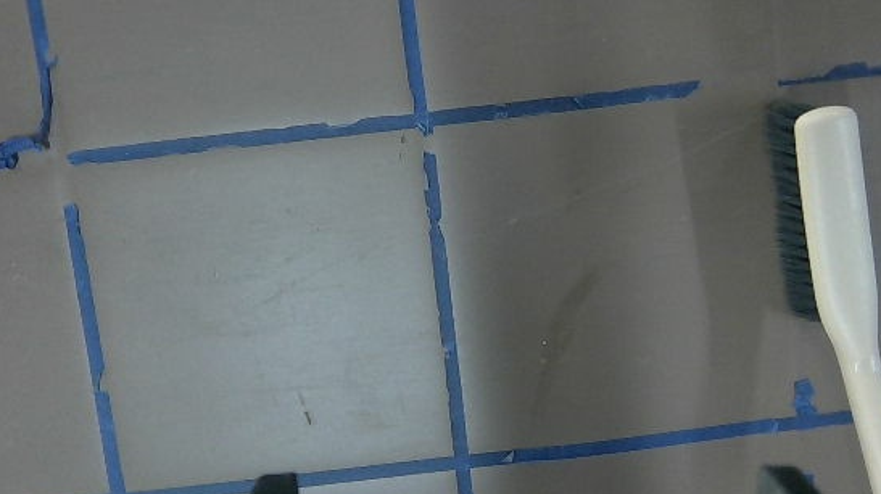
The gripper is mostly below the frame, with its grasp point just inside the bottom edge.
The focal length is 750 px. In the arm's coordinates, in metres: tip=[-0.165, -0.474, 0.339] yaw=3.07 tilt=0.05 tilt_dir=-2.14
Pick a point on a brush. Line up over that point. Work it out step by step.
Brush: at (817, 145)
Where the gripper would land: (475, 271)
Gap right in the picture ≈ 0.204 m
Gap up in the picture ≈ 0.078 m
Picture right, in the arm's axes = (cos(yaw), sin(yaw)) = (cos(3.07), sin(3.07)) = (-0.997, 0.072)
Picture up, in the arm's axes = (-sin(yaw), cos(yaw)) = (-0.072, -0.997)
Move = gap right × picture right + gap up × picture up = 0.204 × (-0.997, 0.072) + 0.078 × (-0.072, -0.997) = (-0.209, -0.063) m
Target = tip + move = (-0.165, -0.474) + (-0.209, -0.063) = (-0.374, -0.537) m
Distance to move = √((-0.209)² + (-0.063)²) = 0.218 m
Lined up to begin with (within 0.02 m)? 0.218 ≥ 0.02, so no
